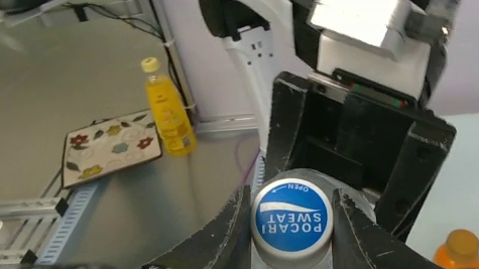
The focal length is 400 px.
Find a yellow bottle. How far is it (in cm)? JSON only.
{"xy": [168, 110], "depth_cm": 80.4}
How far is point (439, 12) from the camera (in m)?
0.175
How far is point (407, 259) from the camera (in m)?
0.075
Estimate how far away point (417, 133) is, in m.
0.201
